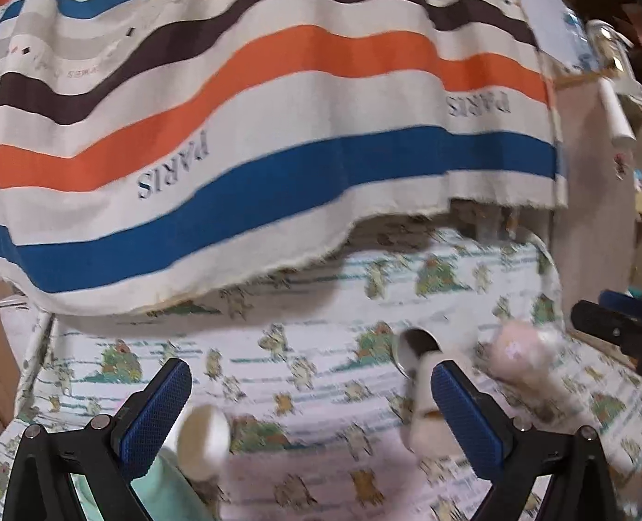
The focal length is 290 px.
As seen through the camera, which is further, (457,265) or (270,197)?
(457,265)

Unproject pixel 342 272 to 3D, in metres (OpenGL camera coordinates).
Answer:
(0.029, -0.017, -0.389)

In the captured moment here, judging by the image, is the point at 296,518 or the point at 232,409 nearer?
the point at 296,518

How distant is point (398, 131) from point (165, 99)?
0.968 ft

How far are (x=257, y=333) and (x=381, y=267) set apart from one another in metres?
0.196

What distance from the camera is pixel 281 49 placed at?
0.236m

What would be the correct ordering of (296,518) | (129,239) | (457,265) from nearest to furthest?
(296,518) < (129,239) < (457,265)

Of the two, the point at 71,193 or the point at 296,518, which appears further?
the point at 71,193

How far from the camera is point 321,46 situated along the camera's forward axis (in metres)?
0.252

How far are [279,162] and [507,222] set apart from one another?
396mm

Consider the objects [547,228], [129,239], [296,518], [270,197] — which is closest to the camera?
[296,518]

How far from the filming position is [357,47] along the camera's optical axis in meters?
0.291

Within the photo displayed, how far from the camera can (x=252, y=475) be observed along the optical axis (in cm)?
20.4

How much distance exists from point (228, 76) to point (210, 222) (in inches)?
6.49

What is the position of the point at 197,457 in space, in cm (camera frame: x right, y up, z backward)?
(-12.0, -19.1, -20.9)

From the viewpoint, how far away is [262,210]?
257 mm

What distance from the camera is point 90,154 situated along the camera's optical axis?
27.3cm

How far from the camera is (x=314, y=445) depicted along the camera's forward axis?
0.247 metres

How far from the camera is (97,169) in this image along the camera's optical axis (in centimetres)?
28.0

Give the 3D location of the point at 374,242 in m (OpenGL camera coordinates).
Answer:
(0.088, 0.030, -0.464)

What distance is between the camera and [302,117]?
0.821 feet

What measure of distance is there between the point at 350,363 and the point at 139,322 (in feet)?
1.013

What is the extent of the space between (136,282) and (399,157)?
0.345m
